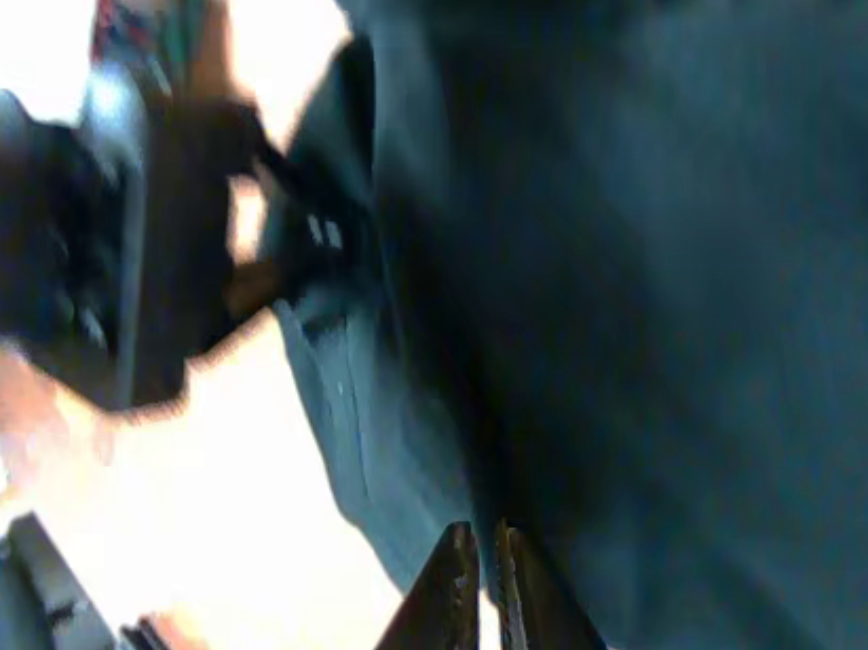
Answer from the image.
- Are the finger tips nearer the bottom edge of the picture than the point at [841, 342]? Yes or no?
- yes
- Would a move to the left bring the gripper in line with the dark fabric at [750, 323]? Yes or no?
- no
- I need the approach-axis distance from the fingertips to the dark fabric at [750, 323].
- 89 mm
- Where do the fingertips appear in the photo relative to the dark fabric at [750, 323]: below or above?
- below
